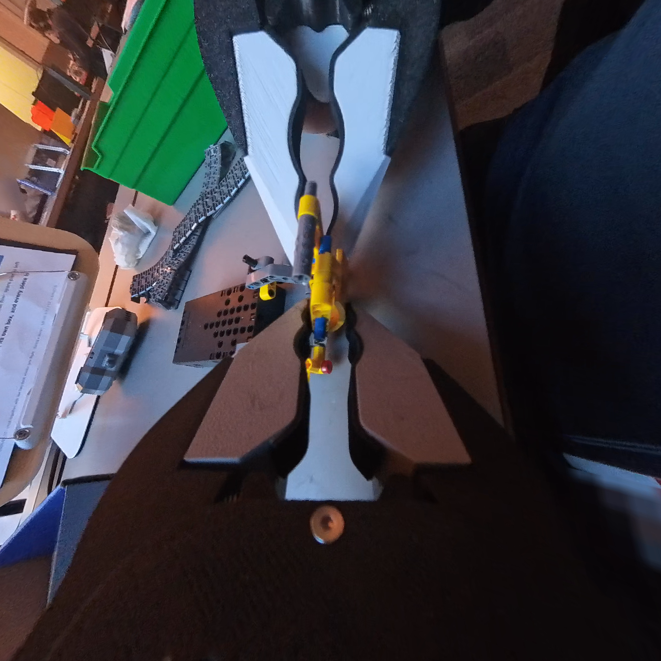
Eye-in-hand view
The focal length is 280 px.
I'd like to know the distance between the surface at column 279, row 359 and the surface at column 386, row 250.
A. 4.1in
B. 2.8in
A
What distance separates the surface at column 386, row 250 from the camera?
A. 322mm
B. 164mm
B
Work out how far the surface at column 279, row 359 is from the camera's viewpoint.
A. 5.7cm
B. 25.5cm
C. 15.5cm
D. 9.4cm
D
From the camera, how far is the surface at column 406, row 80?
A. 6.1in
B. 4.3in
B
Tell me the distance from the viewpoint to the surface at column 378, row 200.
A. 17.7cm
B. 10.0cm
A
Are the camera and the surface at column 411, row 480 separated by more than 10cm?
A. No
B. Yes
A
